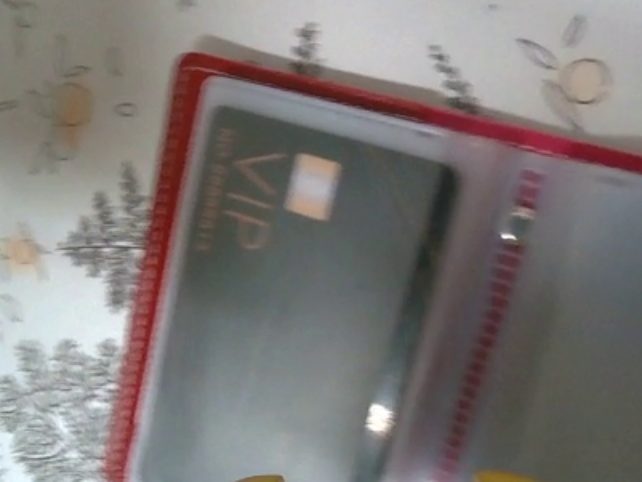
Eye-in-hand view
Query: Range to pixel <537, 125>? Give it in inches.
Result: ~4in
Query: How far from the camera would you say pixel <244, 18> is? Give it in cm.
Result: ~14cm
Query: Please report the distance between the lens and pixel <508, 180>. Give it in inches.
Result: ~4in
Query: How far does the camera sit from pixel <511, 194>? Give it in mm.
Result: ~106mm
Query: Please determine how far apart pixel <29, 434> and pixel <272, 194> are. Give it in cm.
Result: ~11cm
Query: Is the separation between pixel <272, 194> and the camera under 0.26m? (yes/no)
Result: Yes
